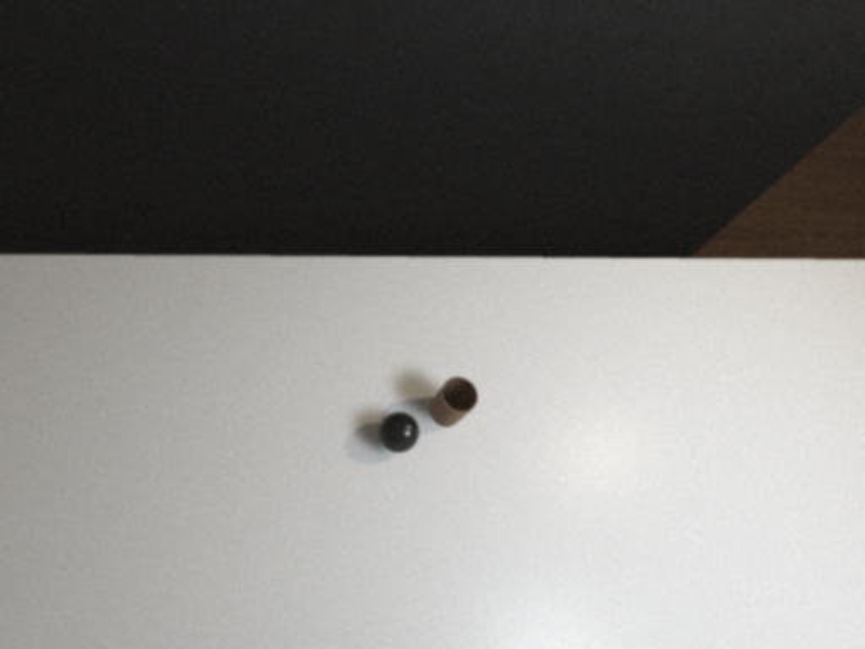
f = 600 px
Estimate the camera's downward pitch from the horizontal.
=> 58 degrees.
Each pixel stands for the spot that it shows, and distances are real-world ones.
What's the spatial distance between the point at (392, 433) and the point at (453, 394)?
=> 9.2 cm.
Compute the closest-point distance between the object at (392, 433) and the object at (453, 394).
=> 2.5 cm.
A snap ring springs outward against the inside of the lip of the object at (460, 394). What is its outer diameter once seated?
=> 3.5 cm.
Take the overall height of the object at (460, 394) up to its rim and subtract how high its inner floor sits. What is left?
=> 4.6 cm.
